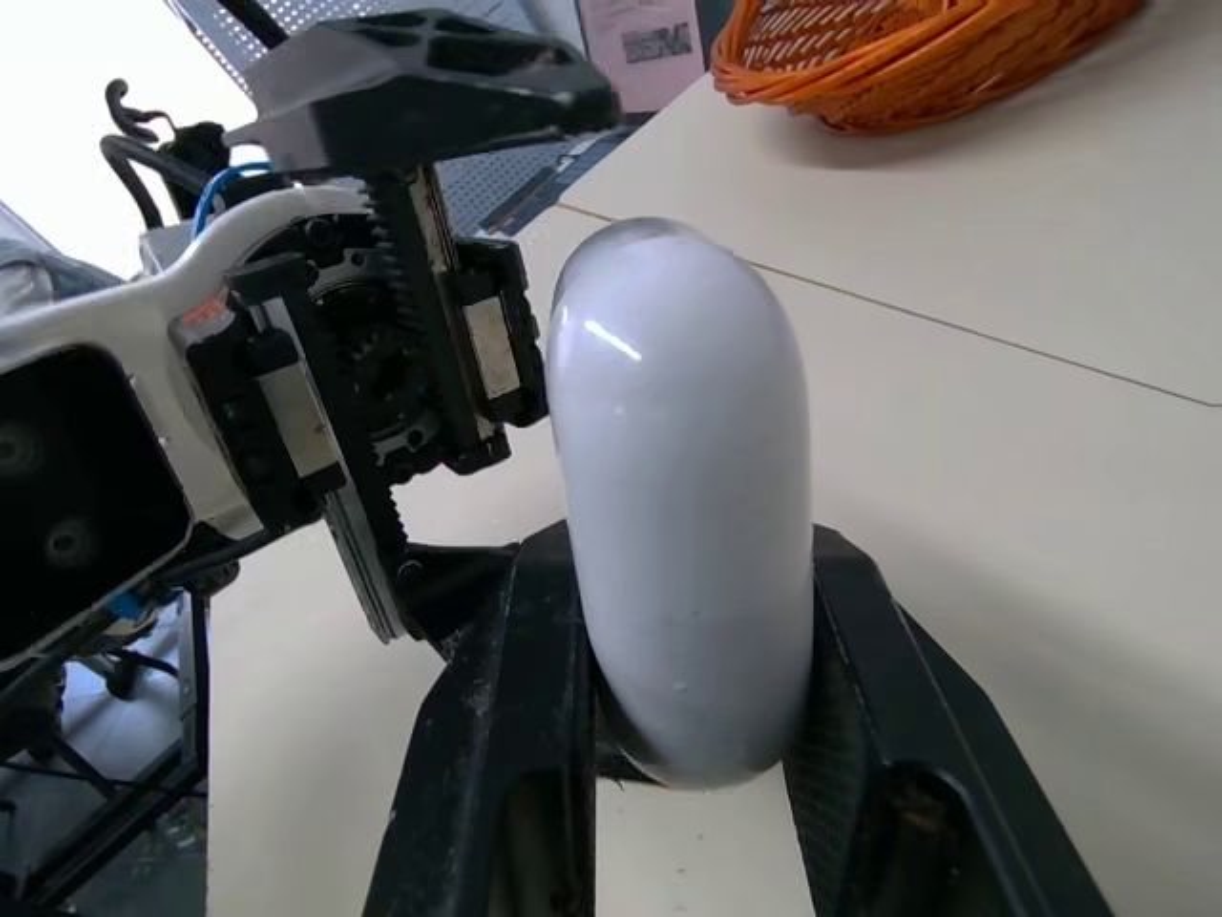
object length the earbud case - 2.1 inches
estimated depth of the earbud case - 2.4 inches
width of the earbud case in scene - 0.9 inches
